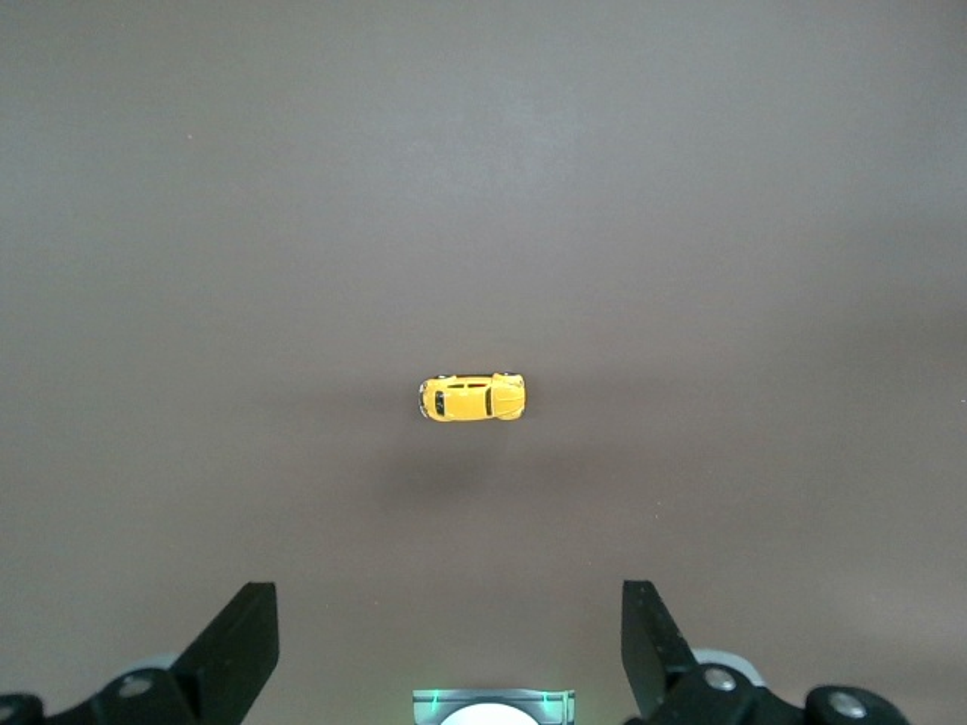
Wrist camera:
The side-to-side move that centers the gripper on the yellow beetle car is 3 cm to the left.
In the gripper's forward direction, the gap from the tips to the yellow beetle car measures 43 cm.
